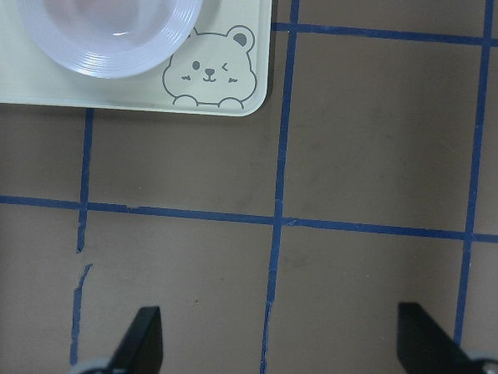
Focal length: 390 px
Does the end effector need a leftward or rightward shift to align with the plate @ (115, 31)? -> left
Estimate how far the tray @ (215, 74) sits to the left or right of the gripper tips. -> 5.3 cm left
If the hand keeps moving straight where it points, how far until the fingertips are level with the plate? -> 34.0 cm
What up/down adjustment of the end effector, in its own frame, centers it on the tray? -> 14.2 cm up
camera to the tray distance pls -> 47.7 cm
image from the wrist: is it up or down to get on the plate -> up
